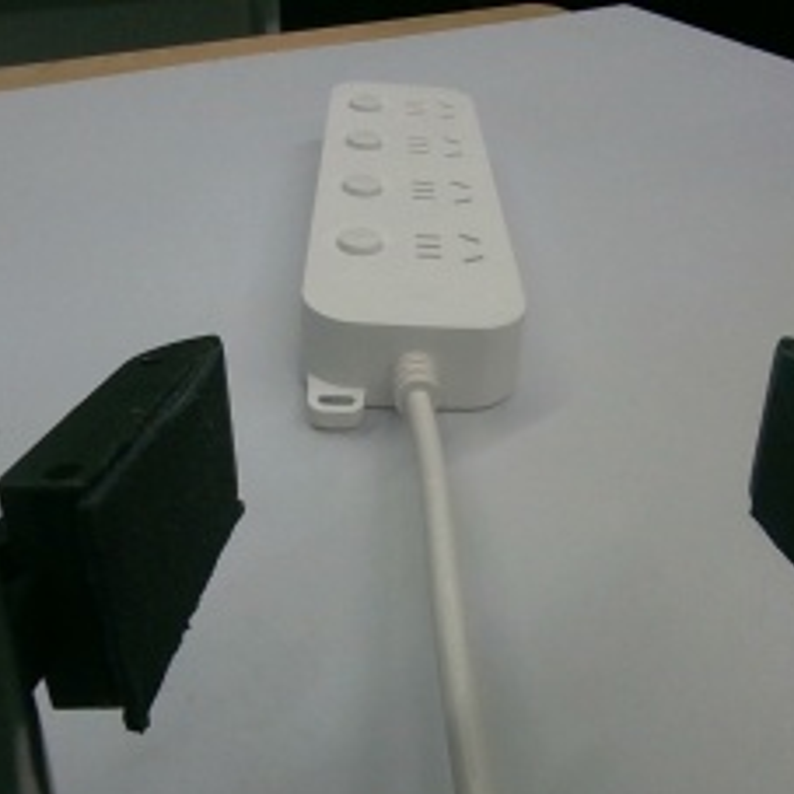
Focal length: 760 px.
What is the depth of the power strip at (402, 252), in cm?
25.1
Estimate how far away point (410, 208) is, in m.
0.270
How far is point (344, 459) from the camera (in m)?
0.217
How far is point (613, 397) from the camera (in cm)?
24.9
